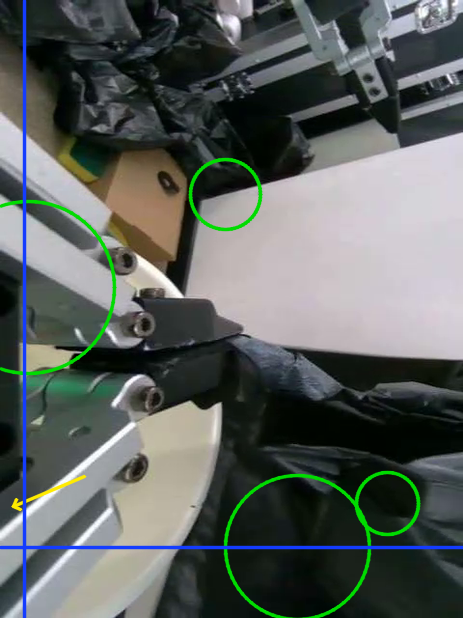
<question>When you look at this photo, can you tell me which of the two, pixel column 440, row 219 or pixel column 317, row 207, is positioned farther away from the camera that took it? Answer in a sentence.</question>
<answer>It's pixel column 317, row 207.</answer>
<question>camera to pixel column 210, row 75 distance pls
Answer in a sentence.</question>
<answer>Its depth is about 39.9 inches.</answer>
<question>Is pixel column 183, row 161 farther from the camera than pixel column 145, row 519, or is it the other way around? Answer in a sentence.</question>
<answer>That's pixel column 183, row 161.</answer>
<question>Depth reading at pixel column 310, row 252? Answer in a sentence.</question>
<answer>Pixel column 310, row 252 sits about 27.6 inches away.</answer>
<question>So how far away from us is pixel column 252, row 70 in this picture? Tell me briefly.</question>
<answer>40.9 inches, roughly.</answer>
